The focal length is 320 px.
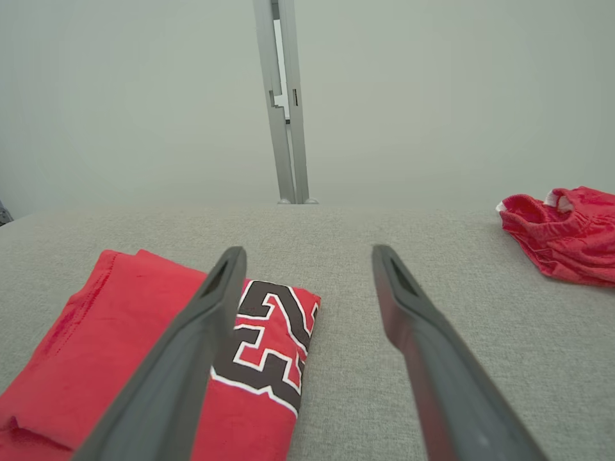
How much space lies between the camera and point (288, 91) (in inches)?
27.88

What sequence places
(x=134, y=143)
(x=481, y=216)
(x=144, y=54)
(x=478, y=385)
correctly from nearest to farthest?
(x=478, y=385), (x=481, y=216), (x=144, y=54), (x=134, y=143)

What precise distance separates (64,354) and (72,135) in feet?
2.84

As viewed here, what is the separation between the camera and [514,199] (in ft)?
1.20

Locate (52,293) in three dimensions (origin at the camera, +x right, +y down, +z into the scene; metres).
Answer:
(-0.277, 0.069, 0.329)

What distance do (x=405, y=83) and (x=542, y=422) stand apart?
2.103ft

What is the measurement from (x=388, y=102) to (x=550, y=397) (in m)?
0.62

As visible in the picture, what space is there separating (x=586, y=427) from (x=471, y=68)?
65.1cm

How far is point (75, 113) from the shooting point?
31.77 inches

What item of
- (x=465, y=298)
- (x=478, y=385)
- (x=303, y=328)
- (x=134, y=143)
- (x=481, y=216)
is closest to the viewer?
(x=478, y=385)

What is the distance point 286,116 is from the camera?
0.74 m

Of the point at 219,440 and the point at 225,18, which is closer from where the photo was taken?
the point at 219,440

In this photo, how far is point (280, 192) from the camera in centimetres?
84.1

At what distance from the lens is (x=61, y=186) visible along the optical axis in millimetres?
937

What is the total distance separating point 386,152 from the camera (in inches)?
29.26

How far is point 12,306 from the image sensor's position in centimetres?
31.6

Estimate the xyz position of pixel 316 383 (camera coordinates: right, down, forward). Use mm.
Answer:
(7, 107, 222)

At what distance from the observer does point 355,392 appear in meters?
0.21

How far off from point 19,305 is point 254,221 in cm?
27.9

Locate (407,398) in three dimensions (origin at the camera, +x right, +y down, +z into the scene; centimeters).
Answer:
(6.5, 11.0, 20.9)

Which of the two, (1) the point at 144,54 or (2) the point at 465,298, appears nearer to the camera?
(2) the point at 465,298

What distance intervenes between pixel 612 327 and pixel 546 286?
0.178 ft

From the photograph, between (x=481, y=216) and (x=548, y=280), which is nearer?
(x=548, y=280)
